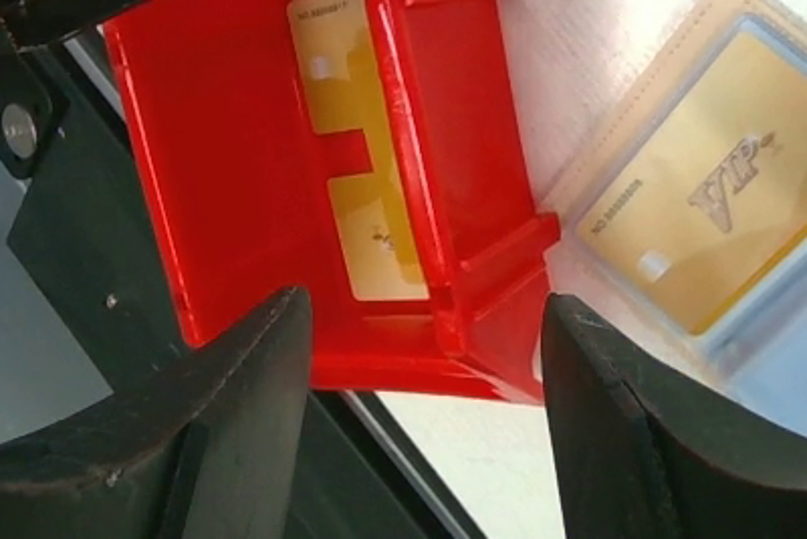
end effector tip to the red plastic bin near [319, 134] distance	15.7 cm
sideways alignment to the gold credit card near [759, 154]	10.0 cm right
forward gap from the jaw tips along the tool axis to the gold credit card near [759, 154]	8.5 cm
